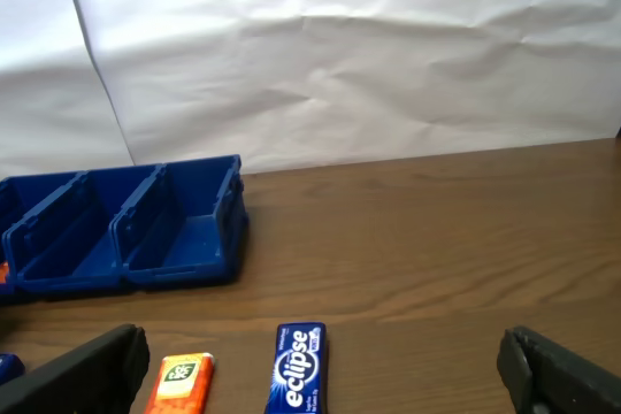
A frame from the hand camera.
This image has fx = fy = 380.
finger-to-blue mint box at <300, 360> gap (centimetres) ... 18.5
